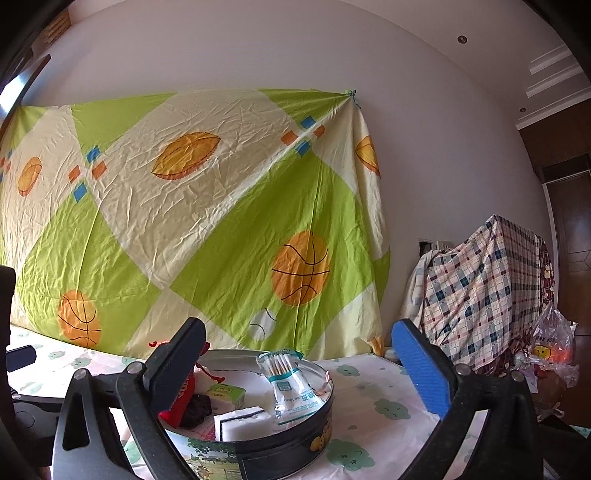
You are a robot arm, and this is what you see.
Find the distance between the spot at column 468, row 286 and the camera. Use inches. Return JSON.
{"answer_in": 19.2}
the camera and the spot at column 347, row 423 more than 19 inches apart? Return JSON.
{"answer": false}
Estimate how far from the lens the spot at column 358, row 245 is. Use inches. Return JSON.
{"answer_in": 20.2}
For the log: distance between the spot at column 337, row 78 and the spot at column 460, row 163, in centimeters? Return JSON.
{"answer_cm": 61.5}
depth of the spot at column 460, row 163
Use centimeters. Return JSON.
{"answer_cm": 73.3}
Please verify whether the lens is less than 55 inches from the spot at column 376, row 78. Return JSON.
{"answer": true}
